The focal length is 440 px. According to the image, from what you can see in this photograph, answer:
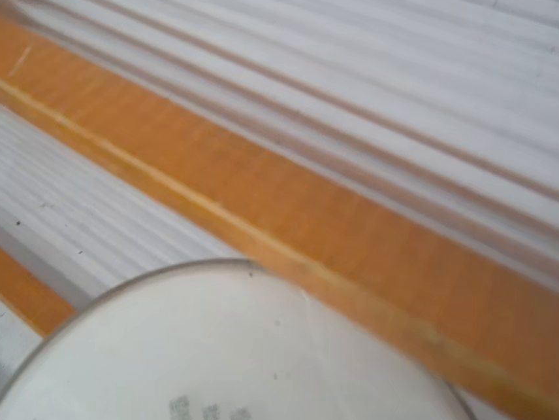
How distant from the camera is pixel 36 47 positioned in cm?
10.3

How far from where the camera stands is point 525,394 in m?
0.07

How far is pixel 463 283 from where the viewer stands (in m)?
0.08

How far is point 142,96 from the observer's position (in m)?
0.10

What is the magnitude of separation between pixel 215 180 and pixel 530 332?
57 mm

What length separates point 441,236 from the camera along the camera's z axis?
81 mm

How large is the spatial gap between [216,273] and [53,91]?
0.06m

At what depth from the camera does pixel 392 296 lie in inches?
3.00

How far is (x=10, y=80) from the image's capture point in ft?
0.32

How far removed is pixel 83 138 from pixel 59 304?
16.3 centimetres

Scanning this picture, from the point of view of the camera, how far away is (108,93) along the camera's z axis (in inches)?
3.76

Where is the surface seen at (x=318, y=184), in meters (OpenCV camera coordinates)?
(0.007, -0.004, 0.085)

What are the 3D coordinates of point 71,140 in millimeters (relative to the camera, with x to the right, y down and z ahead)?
(-47, -14, 94)

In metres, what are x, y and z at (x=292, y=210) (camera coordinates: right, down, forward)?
(0.002, 0.000, 0.082)

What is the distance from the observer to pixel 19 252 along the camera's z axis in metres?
0.26
